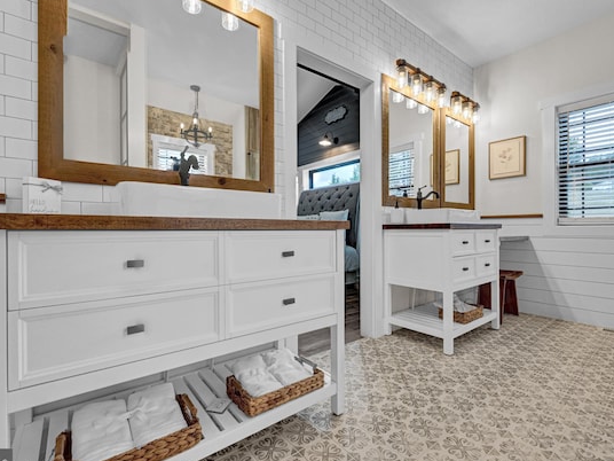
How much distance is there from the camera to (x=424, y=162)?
3.05 meters

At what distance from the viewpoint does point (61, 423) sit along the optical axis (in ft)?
3.85

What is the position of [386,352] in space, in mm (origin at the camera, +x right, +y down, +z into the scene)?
(562, 865, 2315)

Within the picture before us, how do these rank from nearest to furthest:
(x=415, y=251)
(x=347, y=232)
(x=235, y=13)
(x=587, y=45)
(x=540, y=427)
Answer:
1. (x=540, y=427)
2. (x=235, y=13)
3. (x=415, y=251)
4. (x=587, y=45)
5. (x=347, y=232)

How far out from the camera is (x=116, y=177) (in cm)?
137

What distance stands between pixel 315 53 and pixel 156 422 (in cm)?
219

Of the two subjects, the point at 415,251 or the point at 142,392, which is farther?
the point at 415,251

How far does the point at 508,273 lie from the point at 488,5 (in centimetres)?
237

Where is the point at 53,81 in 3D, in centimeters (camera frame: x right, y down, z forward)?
(-99, -58, 124)

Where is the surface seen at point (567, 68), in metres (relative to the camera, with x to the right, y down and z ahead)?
(2.43, -1.51, 3.07)

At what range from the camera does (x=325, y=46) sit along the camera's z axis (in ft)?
7.25

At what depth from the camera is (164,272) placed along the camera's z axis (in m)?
1.03

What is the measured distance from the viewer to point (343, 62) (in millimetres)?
2315

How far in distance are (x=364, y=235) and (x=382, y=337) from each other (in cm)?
83

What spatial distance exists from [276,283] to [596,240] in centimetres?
311

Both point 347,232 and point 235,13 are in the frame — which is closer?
point 235,13

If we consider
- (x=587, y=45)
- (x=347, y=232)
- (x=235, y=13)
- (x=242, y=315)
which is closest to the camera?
(x=242, y=315)

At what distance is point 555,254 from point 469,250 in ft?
4.35

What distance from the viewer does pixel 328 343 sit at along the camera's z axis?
2.52 meters

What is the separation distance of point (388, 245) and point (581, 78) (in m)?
2.39

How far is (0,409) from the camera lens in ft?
2.54

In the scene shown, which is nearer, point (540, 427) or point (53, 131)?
point (53, 131)

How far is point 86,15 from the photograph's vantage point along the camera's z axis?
1314 millimetres
